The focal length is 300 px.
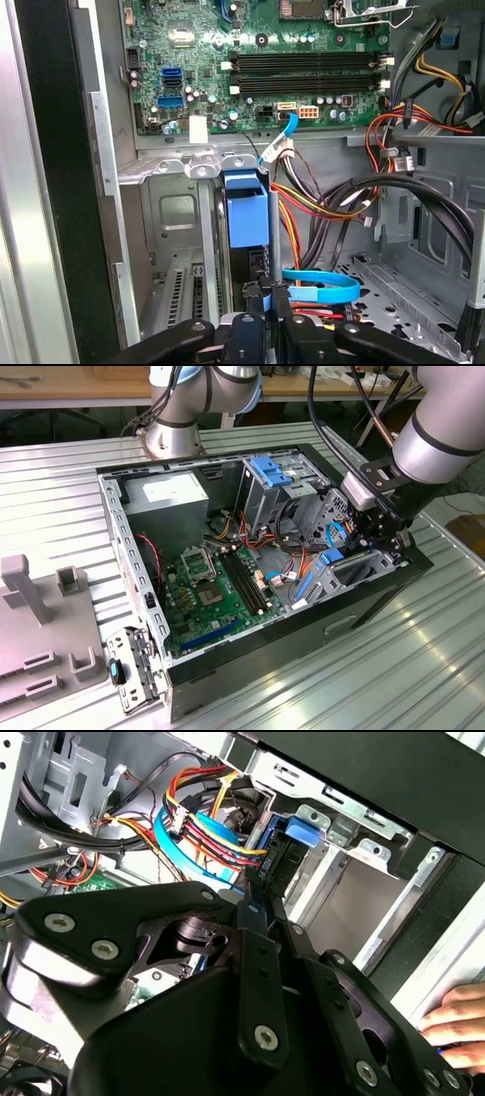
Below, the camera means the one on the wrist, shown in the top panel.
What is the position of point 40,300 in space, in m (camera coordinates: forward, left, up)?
(0.126, 0.086, -0.048)

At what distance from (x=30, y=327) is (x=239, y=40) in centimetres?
25.4

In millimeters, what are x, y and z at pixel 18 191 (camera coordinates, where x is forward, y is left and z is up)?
(117, 89, -2)

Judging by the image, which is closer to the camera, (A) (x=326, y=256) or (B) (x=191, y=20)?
(B) (x=191, y=20)

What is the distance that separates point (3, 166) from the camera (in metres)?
0.12

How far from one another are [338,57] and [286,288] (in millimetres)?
223

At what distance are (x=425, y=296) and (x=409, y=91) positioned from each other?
199 millimetres

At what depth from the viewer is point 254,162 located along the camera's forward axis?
14.7 cm

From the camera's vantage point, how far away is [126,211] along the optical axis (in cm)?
23.1

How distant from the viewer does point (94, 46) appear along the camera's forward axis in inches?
4.76

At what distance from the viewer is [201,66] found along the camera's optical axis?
268 mm

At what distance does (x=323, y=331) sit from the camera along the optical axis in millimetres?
104

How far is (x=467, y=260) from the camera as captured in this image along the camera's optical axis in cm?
21.3

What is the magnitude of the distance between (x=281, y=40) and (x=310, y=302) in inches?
8.85

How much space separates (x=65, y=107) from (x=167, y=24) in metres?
0.18

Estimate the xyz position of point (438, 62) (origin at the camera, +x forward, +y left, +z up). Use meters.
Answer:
(0.305, -0.202, 0.127)

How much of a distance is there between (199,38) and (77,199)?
0.646 feet

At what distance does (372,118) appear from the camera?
0.30 meters

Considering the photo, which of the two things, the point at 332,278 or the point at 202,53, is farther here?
the point at 202,53

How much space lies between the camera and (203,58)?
26.7 cm

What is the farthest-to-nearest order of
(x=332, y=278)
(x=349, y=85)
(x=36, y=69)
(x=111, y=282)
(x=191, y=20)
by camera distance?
(x=349, y=85) → (x=191, y=20) → (x=332, y=278) → (x=111, y=282) → (x=36, y=69)

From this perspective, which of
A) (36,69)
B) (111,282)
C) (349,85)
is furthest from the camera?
(349,85)

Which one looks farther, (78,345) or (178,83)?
(178,83)
